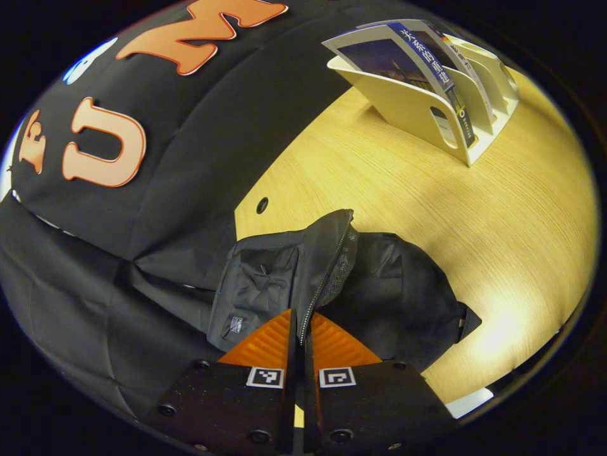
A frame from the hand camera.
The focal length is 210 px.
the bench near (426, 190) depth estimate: 260 mm.
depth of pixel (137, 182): 465 mm.
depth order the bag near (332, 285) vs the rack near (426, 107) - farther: The rack.
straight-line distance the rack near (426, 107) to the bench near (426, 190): 140 mm.
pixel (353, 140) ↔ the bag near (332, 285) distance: 396 mm.
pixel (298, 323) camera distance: 116 mm.
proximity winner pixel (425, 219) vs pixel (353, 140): Pixel (425, 219).
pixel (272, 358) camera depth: 77 mm.
